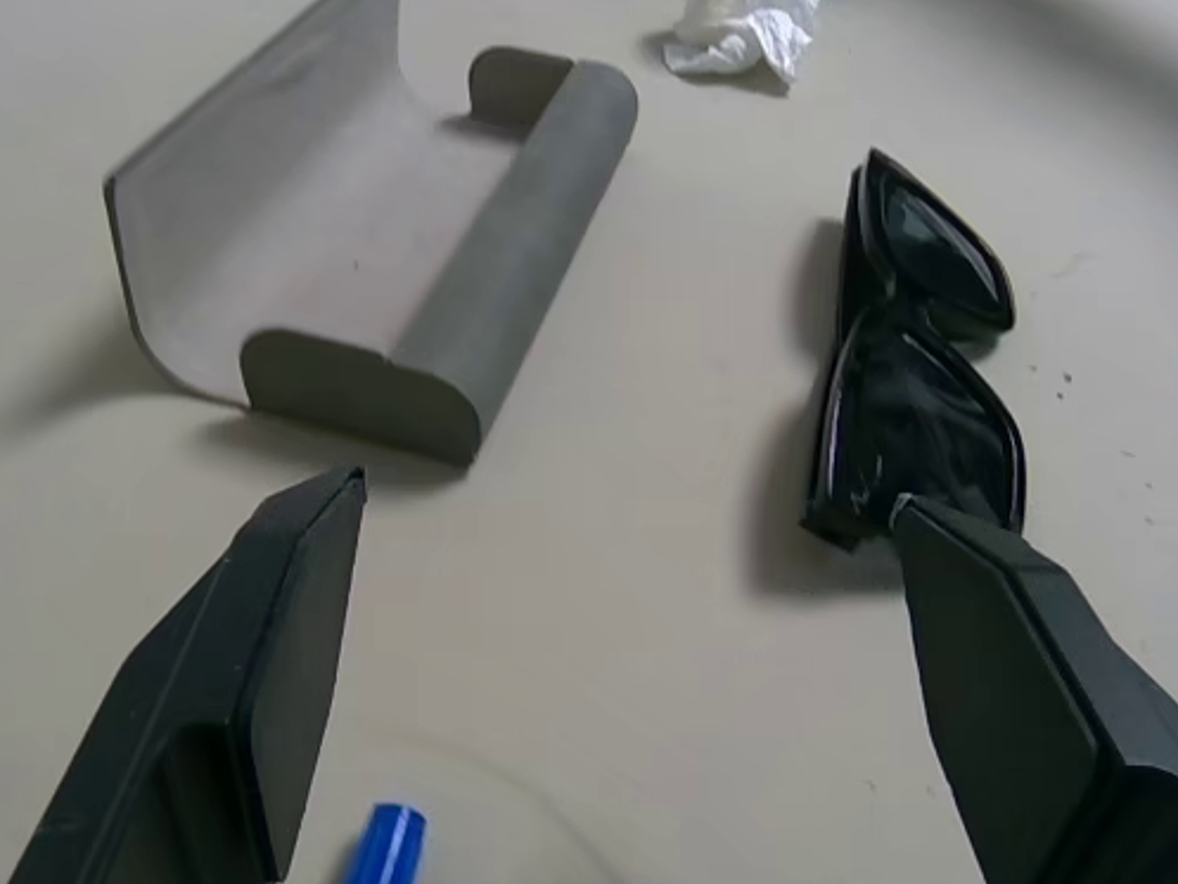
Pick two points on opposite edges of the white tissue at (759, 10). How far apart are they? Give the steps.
Actual size ≈ 5.7 cm
Opposite edges: (686, 2), (813, 16)
Size in the image = √((813 − 686)² + (16 − 2)²) = 128 px
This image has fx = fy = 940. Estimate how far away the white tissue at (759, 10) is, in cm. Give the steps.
Depth = focal length × actual size ÷ size in the image = 940 × 5.7 ÷ 128 = 41.9 cm
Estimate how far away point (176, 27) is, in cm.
39.3
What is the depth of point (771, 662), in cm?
21.2
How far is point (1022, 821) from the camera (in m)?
0.089
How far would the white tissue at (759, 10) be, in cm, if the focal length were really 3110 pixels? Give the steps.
Depth = focal length × actual size ÷ size in the image = 3110 × 5.7 ÷ 128 = 138.5 cm
